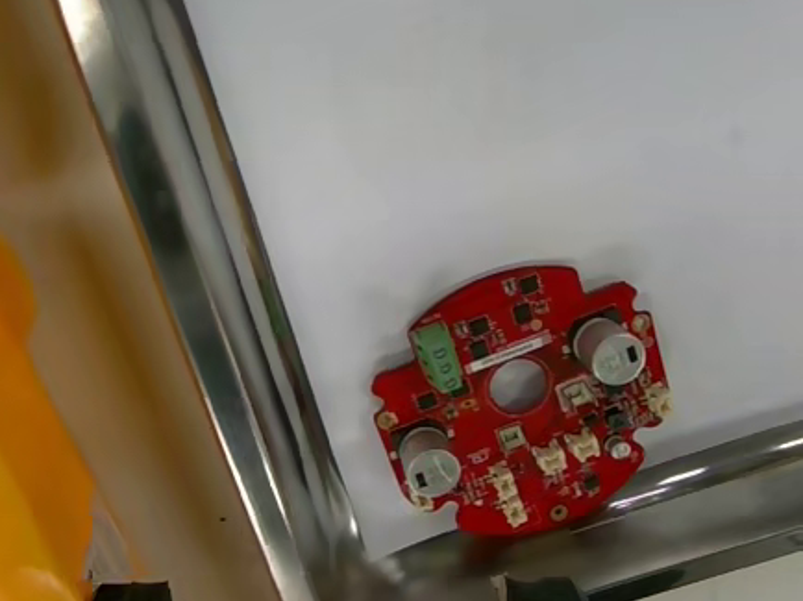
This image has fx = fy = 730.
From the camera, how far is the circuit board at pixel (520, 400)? 22.9 cm.
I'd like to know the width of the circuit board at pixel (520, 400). 9.2 cm.
